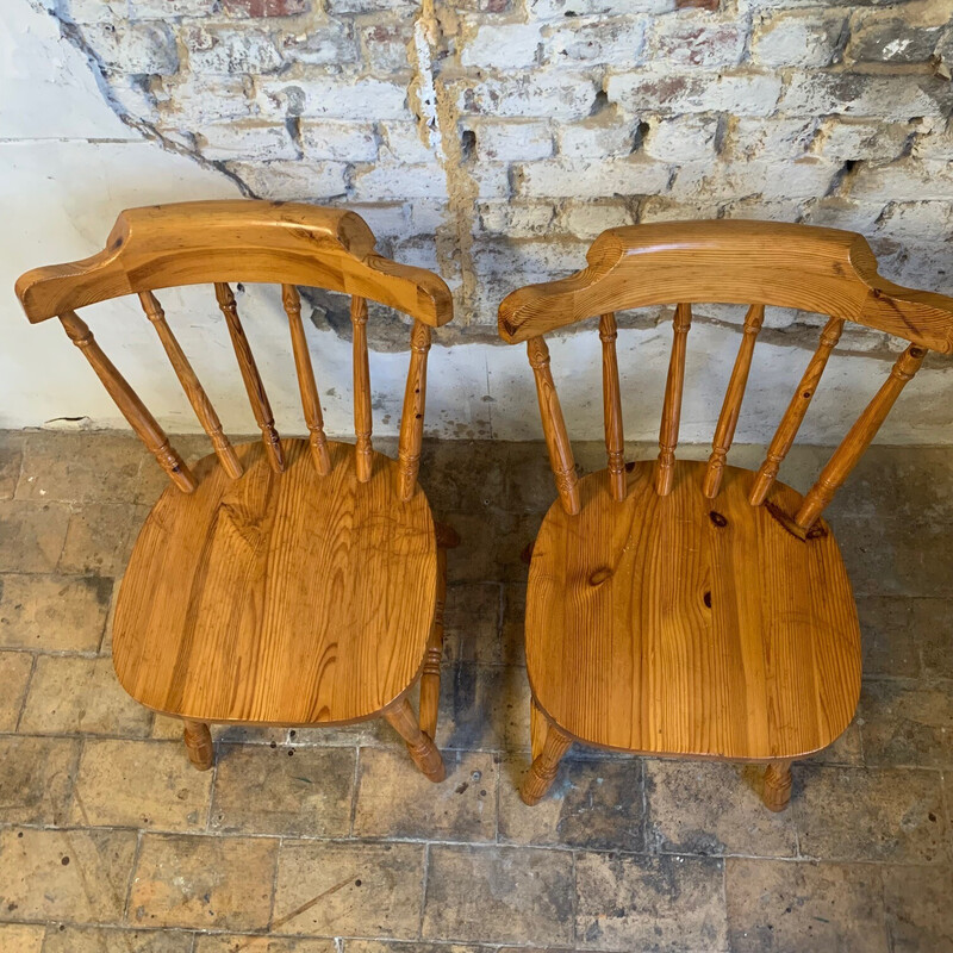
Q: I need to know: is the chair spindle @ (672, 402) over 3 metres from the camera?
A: No.
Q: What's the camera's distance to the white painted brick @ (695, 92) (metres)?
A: About 1.4 metres.
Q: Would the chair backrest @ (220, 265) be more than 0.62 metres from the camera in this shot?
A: Yes.
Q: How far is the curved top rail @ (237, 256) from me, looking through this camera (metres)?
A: About 1.4 metres.
